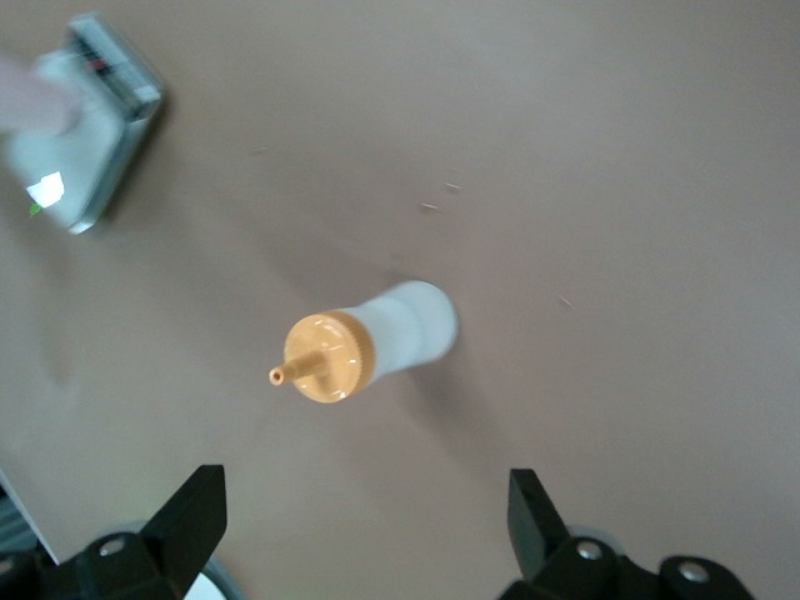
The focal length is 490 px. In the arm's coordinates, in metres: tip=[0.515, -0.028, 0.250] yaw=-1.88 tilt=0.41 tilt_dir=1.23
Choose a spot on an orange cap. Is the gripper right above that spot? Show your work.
Orange cap: pixel (329, 350)
Where the gripper would land: (510, 344)
Error right in the image: about -0.071 m
Error up in the image: about 0.021 m
Image right, in the arm's axes = (cos(yaw), sin(yaw)) = (cos(-1.88), sin(-1.88)) = (-0.304, -0.953)
Image up, in the arm's axes = (-sin(yaw), cos(yaw)) = (0.953, -0.304)
Move = error right * image right + error up * image up = -0.071 * (-0.304, -0.953) + 0.021 * (0.953, -0.304) = (0.042, 0.061) m
Goal = tip + move = (0.515, -0.028) + (0.042, 0.061) = (0.557, 0.033) m
Length of the move = sqrt(0.042^2 + 0.061^2) = 0.074 m
Lined up (within 0.02 m)? 0.074 >= 0.02, so no
